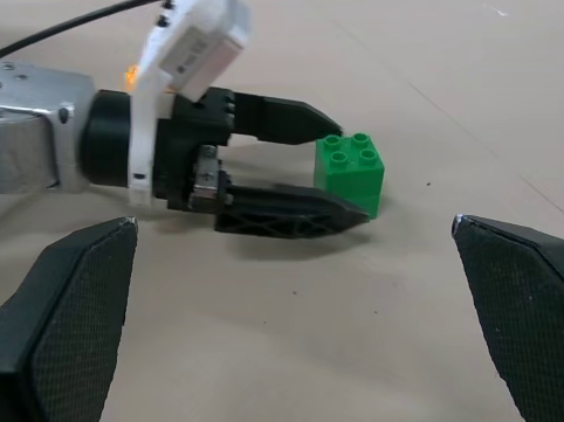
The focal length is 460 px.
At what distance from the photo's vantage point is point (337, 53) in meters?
0.410

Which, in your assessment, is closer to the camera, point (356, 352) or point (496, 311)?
point (496, 311)

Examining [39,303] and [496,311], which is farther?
[496,311]

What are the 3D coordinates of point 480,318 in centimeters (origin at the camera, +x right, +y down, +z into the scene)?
(3.9, 2.1, 9.6)

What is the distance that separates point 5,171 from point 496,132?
29.4cm

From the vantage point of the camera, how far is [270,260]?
235mm

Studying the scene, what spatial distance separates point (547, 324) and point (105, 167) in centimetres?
19.1

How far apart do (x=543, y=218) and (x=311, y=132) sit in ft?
0.438

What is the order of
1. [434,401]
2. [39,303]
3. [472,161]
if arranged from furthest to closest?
[472,161] → [434,401] → [39,303]

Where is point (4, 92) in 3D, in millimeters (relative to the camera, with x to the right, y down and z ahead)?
(-124, -53, 194)

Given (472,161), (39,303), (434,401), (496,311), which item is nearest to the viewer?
(39,303)

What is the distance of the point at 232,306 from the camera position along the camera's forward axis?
215 millimetres

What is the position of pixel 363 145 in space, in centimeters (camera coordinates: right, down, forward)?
(4.3, -3.5, 24.6)

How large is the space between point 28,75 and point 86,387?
0.186 metres

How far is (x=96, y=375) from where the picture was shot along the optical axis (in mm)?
74

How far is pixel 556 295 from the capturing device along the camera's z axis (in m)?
0.073

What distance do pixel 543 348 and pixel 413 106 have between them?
287 millimetres

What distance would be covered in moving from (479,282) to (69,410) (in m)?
0.076

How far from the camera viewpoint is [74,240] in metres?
0.077

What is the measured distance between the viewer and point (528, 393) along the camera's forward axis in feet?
0.264

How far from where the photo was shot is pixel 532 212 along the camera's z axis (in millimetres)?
261

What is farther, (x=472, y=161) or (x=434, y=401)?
(x=472, y=161)

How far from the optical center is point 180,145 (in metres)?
0.209
